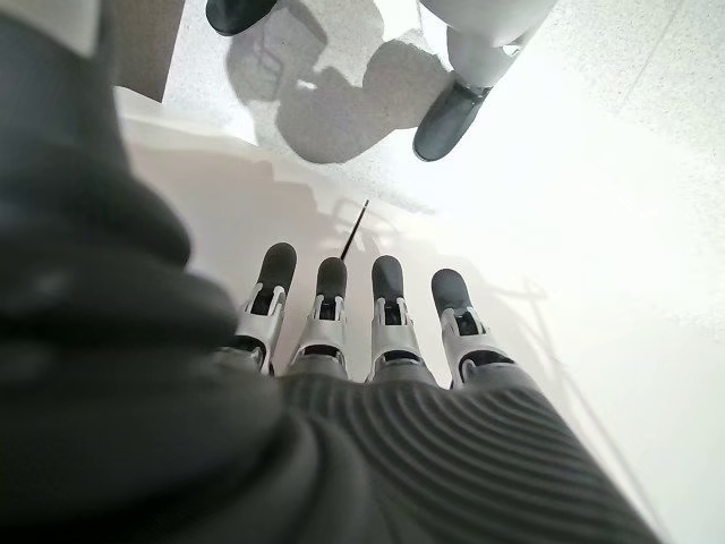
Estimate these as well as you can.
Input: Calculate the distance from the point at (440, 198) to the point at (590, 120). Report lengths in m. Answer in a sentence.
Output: That's roughly 0.227 m.
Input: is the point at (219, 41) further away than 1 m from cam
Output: no
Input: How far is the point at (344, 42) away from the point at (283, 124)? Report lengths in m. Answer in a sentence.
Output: I get 0.144 m.
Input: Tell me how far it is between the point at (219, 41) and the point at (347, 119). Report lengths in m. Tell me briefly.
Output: About 0.227 m, straight-line.
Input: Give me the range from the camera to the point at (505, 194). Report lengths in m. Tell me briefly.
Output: Roughly 0.523 m.
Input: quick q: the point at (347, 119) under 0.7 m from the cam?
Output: yes
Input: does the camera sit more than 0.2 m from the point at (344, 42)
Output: yes
